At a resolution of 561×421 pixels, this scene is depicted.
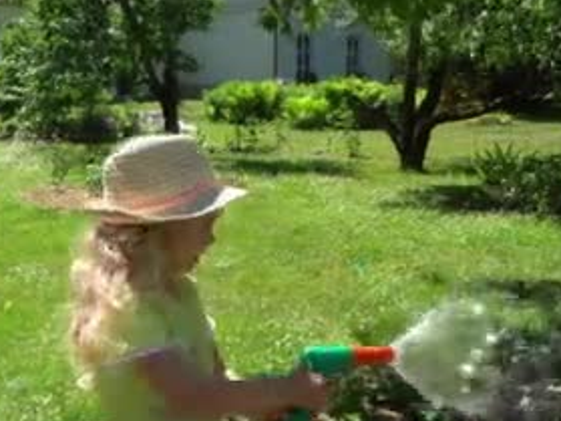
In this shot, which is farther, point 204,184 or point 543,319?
point 543,319

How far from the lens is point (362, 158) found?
20.0 m

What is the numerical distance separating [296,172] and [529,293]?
30.6 ft

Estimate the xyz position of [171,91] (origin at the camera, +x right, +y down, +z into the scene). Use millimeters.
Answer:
(-2104, -2299, 22056)

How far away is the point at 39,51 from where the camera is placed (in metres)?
20.7

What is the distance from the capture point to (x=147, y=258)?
2.53 meters

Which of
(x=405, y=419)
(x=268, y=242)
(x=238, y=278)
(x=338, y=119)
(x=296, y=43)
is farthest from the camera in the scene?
(x=296, y=43)

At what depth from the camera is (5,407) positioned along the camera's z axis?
19.2ft

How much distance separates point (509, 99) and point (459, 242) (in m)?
6.76

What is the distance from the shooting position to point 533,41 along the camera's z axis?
15.4m

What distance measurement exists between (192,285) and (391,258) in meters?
7.69

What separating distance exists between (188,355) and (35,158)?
674 inches

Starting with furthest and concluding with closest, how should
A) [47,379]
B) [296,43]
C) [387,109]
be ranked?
[296,43]
[387,109]
[47,379]

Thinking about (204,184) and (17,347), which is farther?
(17,347)

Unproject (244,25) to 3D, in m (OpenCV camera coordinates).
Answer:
(-1.25, -6.36, 39.31)

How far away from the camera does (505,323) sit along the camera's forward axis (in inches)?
220

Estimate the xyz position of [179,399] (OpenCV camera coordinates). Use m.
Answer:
(-0.21, 0.40, 2.41)

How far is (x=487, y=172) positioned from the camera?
15158 millimetres

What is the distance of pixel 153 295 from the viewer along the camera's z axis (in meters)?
2.51

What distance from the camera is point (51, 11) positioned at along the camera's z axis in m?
20.8

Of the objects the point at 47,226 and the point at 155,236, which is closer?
the point at 155,236

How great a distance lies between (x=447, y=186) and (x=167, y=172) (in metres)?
13.4

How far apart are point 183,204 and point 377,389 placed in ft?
8.90
